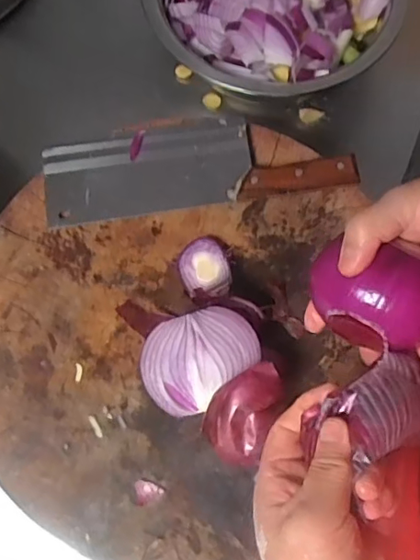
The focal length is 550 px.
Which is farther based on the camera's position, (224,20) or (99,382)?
(224,20)

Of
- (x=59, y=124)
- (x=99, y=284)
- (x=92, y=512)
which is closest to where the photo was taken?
(x=92, y=512)

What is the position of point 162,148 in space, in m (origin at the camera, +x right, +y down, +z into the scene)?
(-0.048, -0.134, 0.569)

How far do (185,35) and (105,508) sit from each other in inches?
18.81

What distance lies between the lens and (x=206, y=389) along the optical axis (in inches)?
18.15

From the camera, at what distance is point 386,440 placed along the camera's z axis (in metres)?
0.33

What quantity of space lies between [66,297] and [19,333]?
0.175ft

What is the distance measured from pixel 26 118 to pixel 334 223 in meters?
0.44

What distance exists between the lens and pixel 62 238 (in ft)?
1.81

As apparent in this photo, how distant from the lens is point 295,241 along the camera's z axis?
541 mm

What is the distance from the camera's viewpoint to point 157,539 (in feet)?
1.56

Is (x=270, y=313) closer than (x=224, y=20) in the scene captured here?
Yes

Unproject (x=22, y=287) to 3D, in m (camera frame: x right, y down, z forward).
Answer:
(-0.178, 0.007, 0.539)

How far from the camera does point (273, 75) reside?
0.59 meters

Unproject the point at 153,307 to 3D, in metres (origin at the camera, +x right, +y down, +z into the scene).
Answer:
(-0.052, 0.026, 0.527)

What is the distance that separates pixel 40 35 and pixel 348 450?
692mm

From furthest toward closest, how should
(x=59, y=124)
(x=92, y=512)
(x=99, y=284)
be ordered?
(x=59, y=124)
(x=99, y=284)
(x=92, y=512)

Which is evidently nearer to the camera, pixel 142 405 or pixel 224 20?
pixel 142 405

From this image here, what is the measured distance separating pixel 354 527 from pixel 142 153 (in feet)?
1.33

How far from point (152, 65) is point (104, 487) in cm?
52.8

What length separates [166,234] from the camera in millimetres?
547

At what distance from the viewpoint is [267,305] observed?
1.683ft

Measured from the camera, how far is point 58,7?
2.579 ft
